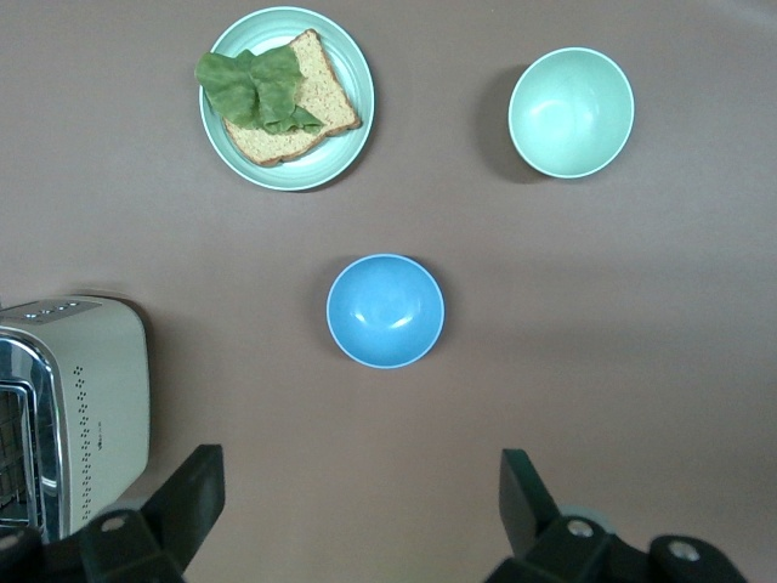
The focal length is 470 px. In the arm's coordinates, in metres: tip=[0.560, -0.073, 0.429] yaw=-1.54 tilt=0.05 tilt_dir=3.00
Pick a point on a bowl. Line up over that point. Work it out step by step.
Bowl: pixel (384, 303)
Going straight down, the gripper lands at: (387, 301)
Offset right in the image ≈ -0.003 m
Offset up in the image ≈ -0.002 m
Image right, in the arm's axes = (cos(yaw), sin(yaw)) = (cos(-1.54), sin(-1.54)) = (0.031, -1.000)
Image up, in the arm's axes = (-sin(yaw), cos(yaw)) = (1.000, 0.031)
Move = offset right × image right + offset up × image up = -0.003 × (0.031, -1.000) + (-0.002) × (1.000, 0.031) = (-0.002, 0.003) m
Target = tip + move = (0.560, -0.073) + (-0.002, 0.003) = (0.558, -0.070) m
Distance to move = √((-0.002)² + 0.003²) = 0.004 m
Already lined up (within 0.02 m)? 0.004 < 0.02, so yes
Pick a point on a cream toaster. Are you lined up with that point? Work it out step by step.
Cream toaster: pixel (74, 352)
Going straight down, the gripper lands at: (387, 301)
Offset right in the image ≈ -0.307 m
Offset up in the image ≈ -0.027 m
Image right, in the arm's axes = (cos(yaw), sin(yaw)) = (cos(-1.54), sin(-1.54)) = (0.031, -1.000)
Image up, in the arm's axes = (-sin(yaw), cos(yaw)) = (1.000, 0.031)
Move = offset right × image right + offset up × image up = -0.307 × (0.031, -1.000) + (-0.027) × (1.000, 0.031) = (-0.037, 0.306) m
Target = tip + move = (0.560, -0.073) + (-0.037, 0.306) = (0.523, 0.233) m
Distance to move = √((-0.037)² + 0.306²) = 0.308 m
Lined up (within 0.02 m)? 0.308 ≥ 0.02, so no
